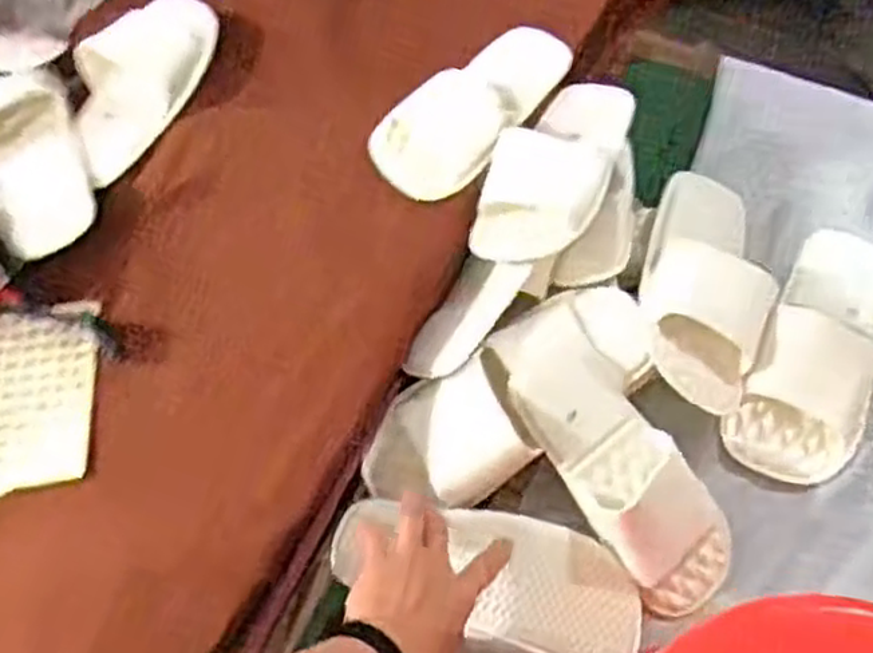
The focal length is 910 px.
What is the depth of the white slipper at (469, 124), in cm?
84.9
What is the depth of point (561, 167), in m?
0.792
